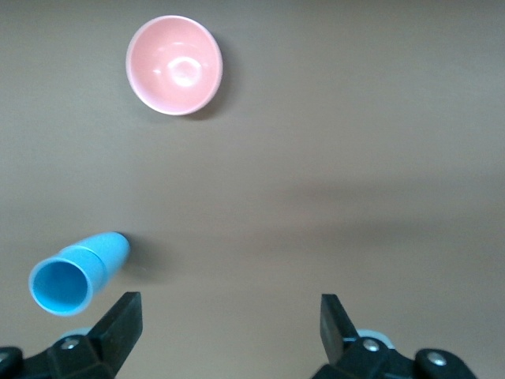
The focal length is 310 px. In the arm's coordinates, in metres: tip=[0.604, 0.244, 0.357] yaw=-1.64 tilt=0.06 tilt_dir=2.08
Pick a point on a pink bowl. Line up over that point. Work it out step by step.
Pink bowl: at (174, 59)
Where the gripper would land: (256, 194)
Offset right in the picture ≈ -0.123 m
Offset up in the picture ≈ 0.216 m
Picture right, in the arm's axes = (cos(yaw), sin(yaw)) = (cos(-1.64), sin(-1.64)) = (-0.069, -0.998)
Picture up, in the arm's axes = (-sin(yaw), cos(yaw)) = (0.998, -0.069)
Move = offset right × picture right + offset up × picture up = -0.123 × (-0.069, -0.998) + 0.216 × (0.998, -0.069) = (0.224, 0.108) m
New position = tip + move = (0.604, 0.244) + (0.224, 0.108) = (0.828, 0.352) m
Distance to move = √(0.224² + 0.108²) = 0.249 m
Lined up already (within 0.02 m)? 0.249 ≥ 0.02, so no
